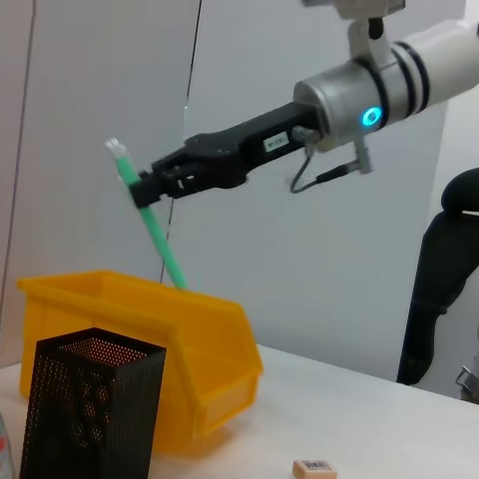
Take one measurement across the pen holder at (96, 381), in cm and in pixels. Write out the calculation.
Physical size ~ 9.6 cm
Edge pixels: (30, 399), (156, 416)
Size in the image = sqrt((156 - 30)**2 + (416 - 399)**2) = 127 px
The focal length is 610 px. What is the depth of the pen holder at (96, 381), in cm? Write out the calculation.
Distance = focal length * physical size / size in the image = 610 * 9.6 / 127 = 46.1 cm
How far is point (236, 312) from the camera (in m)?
0.62
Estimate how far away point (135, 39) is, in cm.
81.9
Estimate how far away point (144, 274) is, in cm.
97.8
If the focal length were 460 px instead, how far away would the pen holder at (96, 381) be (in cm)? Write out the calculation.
Distance = focal length * physical size / size in the image = 460 * 9.6 / 127 = 34.8 cm
